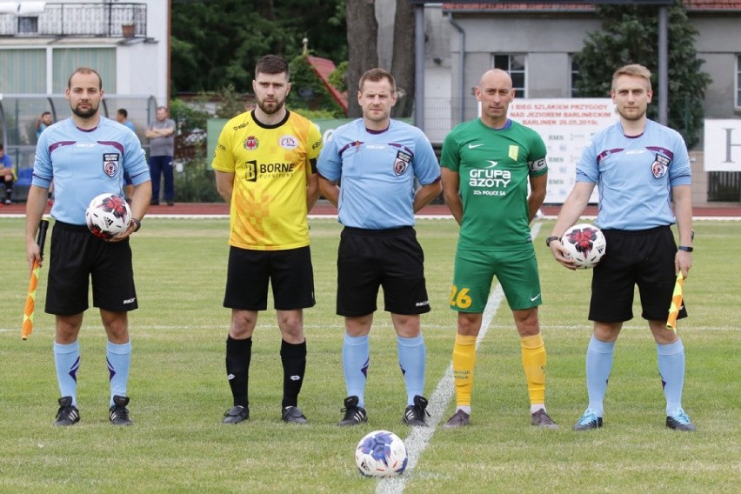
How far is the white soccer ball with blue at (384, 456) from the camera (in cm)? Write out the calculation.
Endpoints: (354, 453), (407, 453)
True size ≈ 25.1 cm
Size in pixels = 407 - 354 = 53 px
Focal length ≈ 2230 px
Distance = focal length × true size / size in pixels = 2230 × 25.1 / 53 = 1056.1 cm
